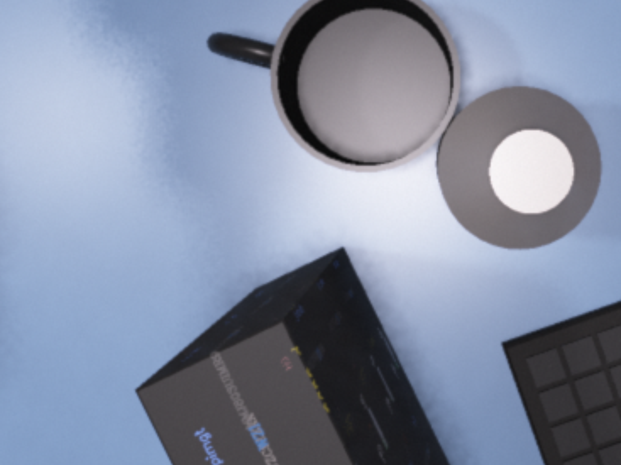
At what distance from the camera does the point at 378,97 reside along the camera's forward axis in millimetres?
636

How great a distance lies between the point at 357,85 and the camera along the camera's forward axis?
63.7cm

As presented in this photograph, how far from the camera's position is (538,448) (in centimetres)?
63.3

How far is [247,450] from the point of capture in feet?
1.26

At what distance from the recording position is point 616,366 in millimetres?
622

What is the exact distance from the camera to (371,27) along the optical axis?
2.080 ft

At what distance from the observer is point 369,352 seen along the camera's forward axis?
0.55 meters
